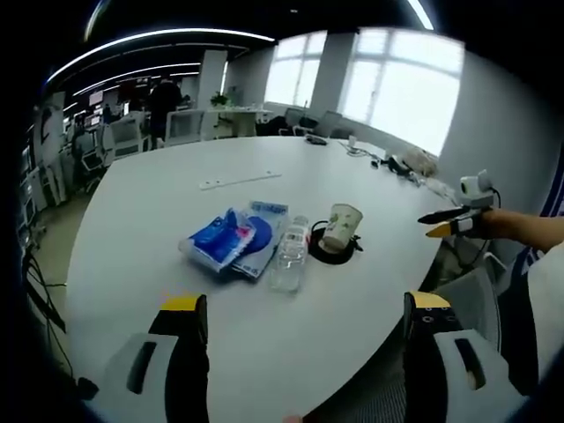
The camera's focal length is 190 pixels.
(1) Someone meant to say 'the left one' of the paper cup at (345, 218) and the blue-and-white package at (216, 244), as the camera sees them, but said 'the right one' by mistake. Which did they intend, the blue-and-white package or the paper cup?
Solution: The blue-and-white package
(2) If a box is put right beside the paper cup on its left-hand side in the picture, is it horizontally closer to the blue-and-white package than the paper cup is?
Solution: Yes
